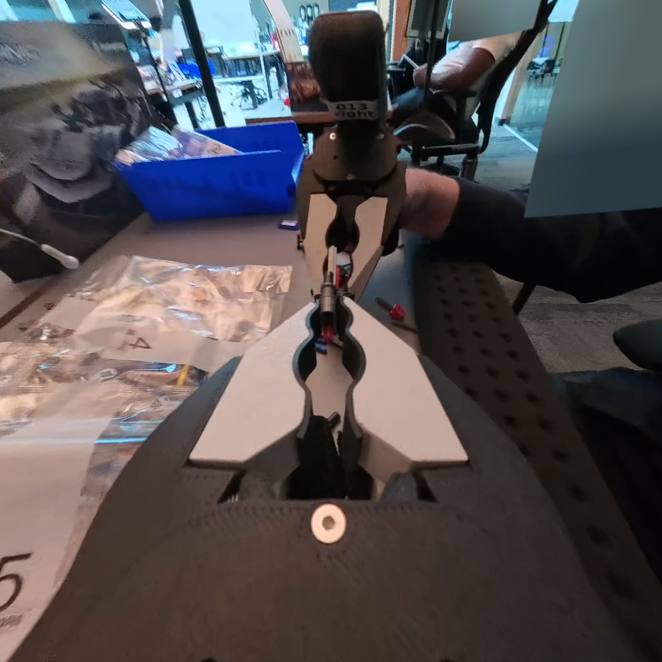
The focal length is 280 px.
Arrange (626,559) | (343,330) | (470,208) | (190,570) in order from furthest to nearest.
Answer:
(470,208) → (626,559) → (343,330) → (190,570)

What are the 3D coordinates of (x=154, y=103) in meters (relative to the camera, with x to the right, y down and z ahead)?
(-1.532, -1.969, 2.408)

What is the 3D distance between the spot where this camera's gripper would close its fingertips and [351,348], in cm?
5.5

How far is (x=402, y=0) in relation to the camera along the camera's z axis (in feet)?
8.65

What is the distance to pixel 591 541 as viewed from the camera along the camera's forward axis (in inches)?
6.03

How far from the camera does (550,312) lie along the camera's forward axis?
4.167 feet

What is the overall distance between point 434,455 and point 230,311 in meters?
0.30

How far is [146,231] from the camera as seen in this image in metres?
0.50

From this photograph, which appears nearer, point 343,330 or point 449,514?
point 449,514

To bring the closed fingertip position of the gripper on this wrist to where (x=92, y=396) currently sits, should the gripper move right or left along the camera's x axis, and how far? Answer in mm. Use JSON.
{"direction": "left", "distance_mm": 164}

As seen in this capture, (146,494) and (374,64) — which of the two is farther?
(374,64)

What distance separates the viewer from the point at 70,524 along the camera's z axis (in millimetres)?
139

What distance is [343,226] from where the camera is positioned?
0.26m

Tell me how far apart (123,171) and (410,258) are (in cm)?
47.7

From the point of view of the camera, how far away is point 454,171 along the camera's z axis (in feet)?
6.78

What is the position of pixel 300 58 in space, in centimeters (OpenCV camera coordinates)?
(-19.5, -176.4, 179.8)

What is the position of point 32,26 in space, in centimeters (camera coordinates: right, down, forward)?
(-39.5, -40.4, 36.8)

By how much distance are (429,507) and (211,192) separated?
21.93 inches

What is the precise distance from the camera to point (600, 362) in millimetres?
1075

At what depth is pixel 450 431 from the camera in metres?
0.07

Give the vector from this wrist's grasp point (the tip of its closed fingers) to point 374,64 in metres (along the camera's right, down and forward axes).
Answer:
(0.026, -0.143, 0.014)

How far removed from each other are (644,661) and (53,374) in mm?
395

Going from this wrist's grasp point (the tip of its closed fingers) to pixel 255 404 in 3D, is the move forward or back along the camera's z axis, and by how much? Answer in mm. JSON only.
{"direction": "back", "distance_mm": 75}

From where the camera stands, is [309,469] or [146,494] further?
[309,469]

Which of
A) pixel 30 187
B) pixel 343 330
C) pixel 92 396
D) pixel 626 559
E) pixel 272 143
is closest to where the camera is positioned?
pixel 343 330

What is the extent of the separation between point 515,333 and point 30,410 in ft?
1.23
